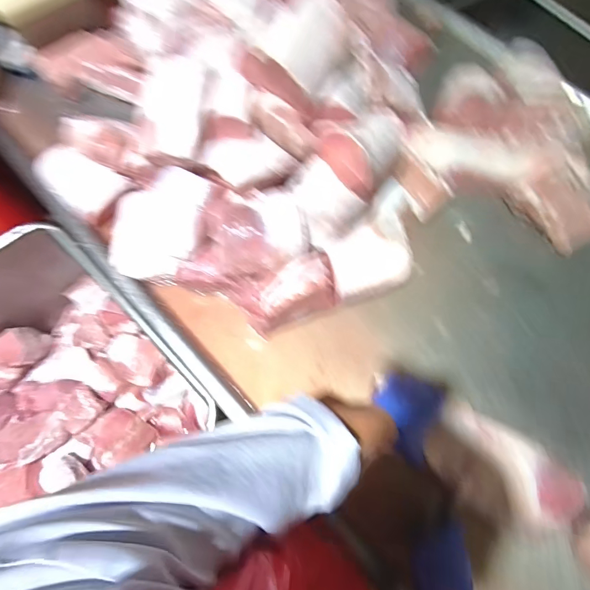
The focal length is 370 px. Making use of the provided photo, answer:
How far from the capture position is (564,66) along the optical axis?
1.343 meters

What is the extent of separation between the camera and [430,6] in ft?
3.578

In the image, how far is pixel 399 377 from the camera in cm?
60.5

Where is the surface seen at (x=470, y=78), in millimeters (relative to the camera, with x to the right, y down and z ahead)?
(425, -524, 904)

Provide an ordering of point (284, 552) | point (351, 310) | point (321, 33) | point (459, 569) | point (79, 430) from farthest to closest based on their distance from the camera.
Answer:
point (79, 430)
point (351, 310)
point (321, 33)
point (459, 569)
point (284, 552)

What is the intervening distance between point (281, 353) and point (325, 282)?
16.0 centimetres

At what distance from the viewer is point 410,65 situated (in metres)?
0.926

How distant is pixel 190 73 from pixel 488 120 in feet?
2.186

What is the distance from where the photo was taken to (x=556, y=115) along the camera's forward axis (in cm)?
81.0

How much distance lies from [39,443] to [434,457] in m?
1.052

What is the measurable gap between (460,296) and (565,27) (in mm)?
1253

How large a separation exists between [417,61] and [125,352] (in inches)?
46.09

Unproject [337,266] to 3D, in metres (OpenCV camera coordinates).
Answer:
(0.081, -0.054, 0.710)

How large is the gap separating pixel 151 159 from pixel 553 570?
3.094ft

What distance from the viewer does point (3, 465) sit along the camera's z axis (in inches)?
42.06

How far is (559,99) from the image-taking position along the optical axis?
80.2 centimetres

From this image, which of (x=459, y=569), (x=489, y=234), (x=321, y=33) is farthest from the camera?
(x=489, y=234)

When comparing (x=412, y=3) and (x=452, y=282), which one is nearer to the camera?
(x=452, y=282)

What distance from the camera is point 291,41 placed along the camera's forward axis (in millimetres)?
576

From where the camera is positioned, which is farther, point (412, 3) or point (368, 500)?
point (412, 3)

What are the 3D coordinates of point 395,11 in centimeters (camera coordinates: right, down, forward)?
(27.6, -77.5, 102.2)

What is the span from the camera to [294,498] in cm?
35.4

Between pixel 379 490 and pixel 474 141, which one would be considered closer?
pixel 379 490
